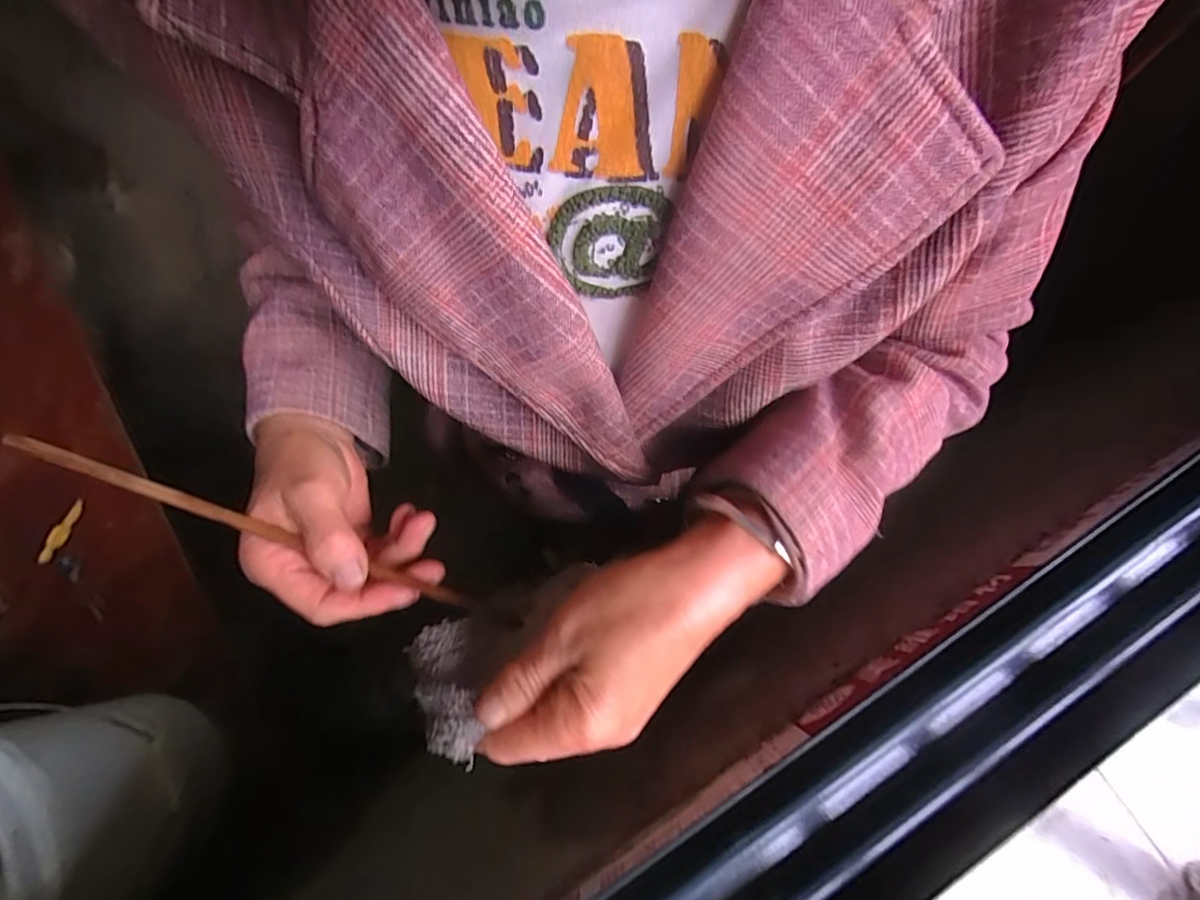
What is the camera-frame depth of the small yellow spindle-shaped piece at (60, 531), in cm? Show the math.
Edge pixels: (83, 502), (37, 562)
Real size across the view ≈ 9.9 cm
Apparent size = sqrt((83 - 37)^2 + (562 - 502)^2) = 76 px
Focal length ≈ 540 px
Depth = focal length * real size / apparent size = 540 * 9.9 / 76 = 70.3 cm
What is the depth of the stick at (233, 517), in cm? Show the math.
Edge pixels: (2, 435), (465, 604)
Real size across the view ≈ 24.7 cm
Apparent size = sqrt((465 - 2)^2 + (604 - 435)^2) = 493 px
Depth = focal length * real size / apparent size = 540 * 24.7 / 493 = 27.1 cm
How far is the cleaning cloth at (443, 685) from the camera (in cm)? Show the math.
Edge pixels: (452, 619), (466, 769)
Real size across the view ≈ 7.2 cm
Apparent size = sqrt((466 - 452)^2 + (769 - 619)^2) = 151 px
Depth = focal length * real size / apparent size = 540 * 7.2 / 151 = 25.7 cm
